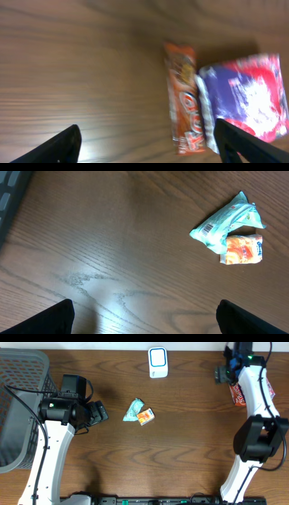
Point (x=212, y=326) lies at roughly 34.6 centimetres from the camera.
Relative to the camera, point (x=152, y=185) sits at a depth of 27.9 centimetres.
The distance from the camera to the green packet seen at (x=227, y=221) is 26.6 centimetres.
